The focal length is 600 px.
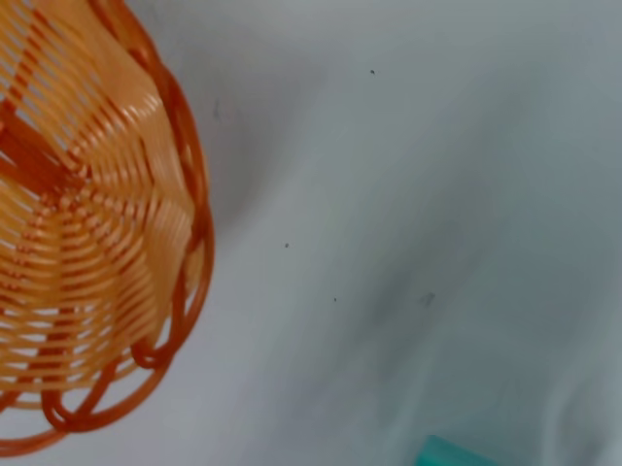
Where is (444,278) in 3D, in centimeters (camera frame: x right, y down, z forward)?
(4.1, 1.4, 16.7)

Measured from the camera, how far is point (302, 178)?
164 mm

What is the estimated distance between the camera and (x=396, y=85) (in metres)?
0.160

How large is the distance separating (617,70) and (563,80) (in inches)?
0.56

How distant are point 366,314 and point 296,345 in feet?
0.070

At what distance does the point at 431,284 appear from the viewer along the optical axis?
0.550 feet

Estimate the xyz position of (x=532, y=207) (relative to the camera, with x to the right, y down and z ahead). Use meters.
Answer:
(0.063, -0.005, 0.163)

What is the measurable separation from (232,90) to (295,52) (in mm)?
19

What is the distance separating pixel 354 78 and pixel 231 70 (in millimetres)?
32

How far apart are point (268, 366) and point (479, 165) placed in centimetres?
8.0

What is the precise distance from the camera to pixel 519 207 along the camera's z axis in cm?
16.3

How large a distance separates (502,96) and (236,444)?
0.120 meters

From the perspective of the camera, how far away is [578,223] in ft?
0.531

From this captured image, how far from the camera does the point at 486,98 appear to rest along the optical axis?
15.9 cm

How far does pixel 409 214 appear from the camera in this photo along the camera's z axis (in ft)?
0.535

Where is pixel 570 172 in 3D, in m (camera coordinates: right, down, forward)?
(0.073, -0.015, 0.161)

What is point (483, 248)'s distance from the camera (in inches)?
6.50

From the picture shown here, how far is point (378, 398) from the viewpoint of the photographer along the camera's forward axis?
16.9 centimetres
